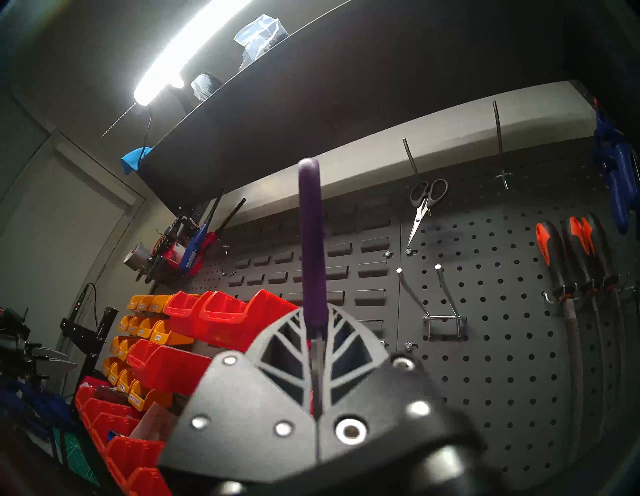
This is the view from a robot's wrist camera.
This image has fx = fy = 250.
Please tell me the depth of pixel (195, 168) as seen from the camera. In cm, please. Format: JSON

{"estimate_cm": 84.6}

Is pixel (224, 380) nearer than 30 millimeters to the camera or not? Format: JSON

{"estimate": false}

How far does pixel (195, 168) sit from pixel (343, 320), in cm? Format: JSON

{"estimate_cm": 92.1}

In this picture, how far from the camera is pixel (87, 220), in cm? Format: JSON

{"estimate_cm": 183.4}

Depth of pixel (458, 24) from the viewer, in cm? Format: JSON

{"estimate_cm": 36.0}

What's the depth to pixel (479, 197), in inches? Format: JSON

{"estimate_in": 14.9}

